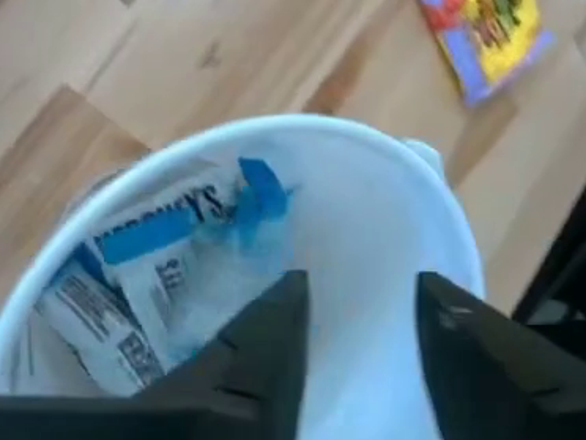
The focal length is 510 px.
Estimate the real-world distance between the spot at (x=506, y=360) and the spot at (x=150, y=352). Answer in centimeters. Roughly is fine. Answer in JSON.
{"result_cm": 17}
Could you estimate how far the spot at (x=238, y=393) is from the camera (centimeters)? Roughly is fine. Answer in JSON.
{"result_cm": 6}
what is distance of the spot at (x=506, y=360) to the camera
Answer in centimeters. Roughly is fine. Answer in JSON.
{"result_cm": 7}
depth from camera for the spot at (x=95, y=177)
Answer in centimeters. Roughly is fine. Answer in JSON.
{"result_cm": 21}
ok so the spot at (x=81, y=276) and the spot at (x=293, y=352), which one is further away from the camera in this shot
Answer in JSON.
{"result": "spot at (x=81, y=276)"}
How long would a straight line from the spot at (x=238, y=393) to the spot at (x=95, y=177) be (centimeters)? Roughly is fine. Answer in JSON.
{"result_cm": 17}
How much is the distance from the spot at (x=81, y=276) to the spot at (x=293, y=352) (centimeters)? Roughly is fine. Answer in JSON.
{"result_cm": 15}
